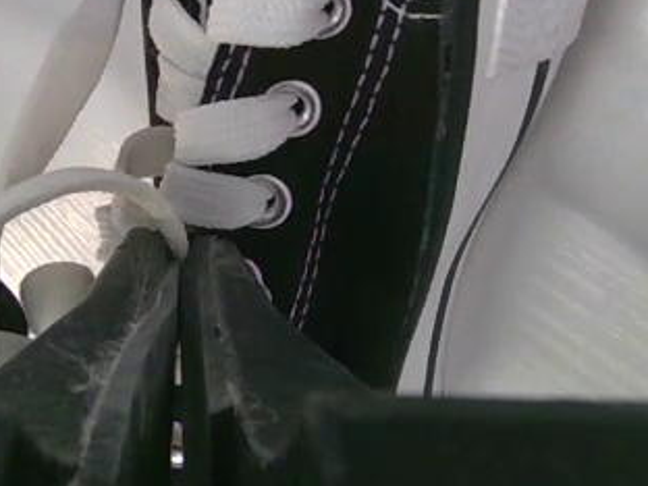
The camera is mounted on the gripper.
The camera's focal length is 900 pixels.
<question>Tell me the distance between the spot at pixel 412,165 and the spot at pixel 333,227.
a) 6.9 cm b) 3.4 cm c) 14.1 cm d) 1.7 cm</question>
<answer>d</answer>
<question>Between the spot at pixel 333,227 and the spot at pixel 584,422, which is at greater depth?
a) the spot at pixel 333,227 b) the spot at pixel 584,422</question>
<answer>a</answer>
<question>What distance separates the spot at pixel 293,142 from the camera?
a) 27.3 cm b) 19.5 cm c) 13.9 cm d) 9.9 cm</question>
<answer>c</answer>
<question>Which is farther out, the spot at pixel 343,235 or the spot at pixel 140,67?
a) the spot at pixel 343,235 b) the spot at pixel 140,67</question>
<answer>b</answer>
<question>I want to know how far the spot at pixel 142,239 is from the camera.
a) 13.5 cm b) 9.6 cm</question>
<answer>a</answer>
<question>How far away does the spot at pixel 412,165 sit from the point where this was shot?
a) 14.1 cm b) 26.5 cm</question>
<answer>a</answer>
